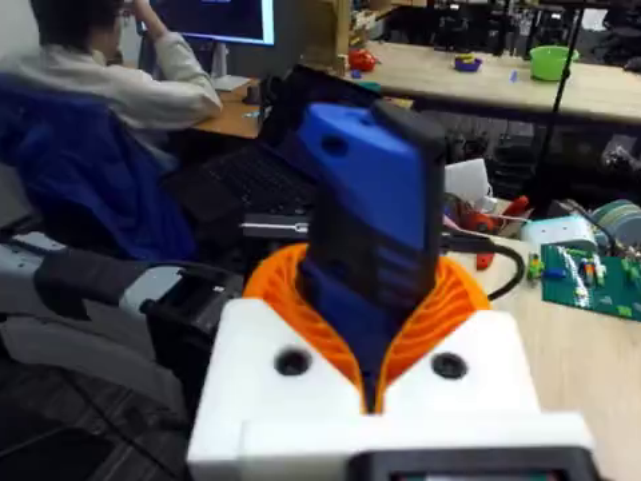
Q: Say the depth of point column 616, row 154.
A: approx. 2.65 m
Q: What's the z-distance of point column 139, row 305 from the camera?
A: approx. 0.38 m
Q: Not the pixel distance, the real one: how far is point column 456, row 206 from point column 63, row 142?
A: approx. 1.10 m
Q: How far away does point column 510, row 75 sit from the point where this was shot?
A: approx. 2.40 m
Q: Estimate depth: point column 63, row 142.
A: approx. 1.43 m
